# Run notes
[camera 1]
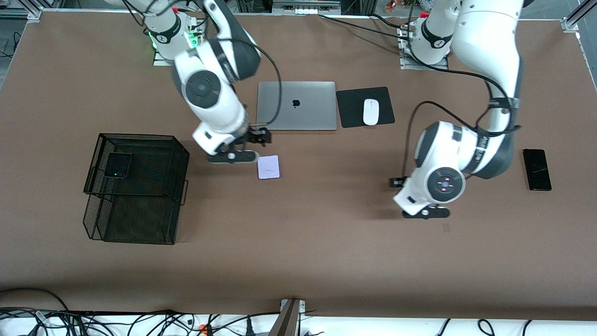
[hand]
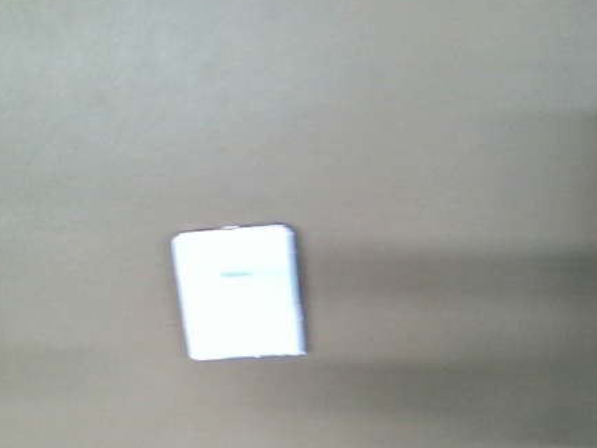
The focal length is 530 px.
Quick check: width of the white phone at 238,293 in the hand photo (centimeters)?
8.1 centimeters

